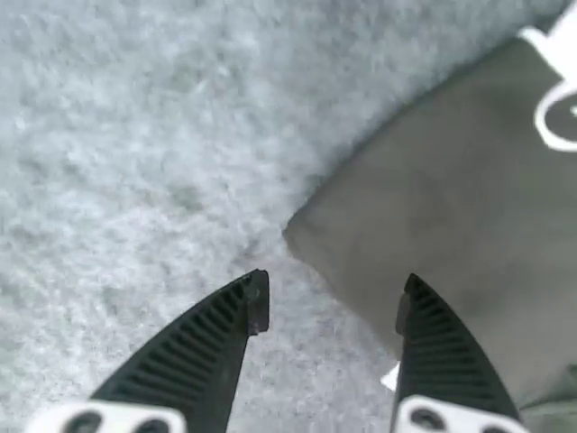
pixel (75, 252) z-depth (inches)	6.8
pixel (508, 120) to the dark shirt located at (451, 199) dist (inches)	1.3
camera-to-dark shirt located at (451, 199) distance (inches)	6.2
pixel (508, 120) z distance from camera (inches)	5.5
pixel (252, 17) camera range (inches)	5.0
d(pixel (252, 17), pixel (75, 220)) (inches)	4.2
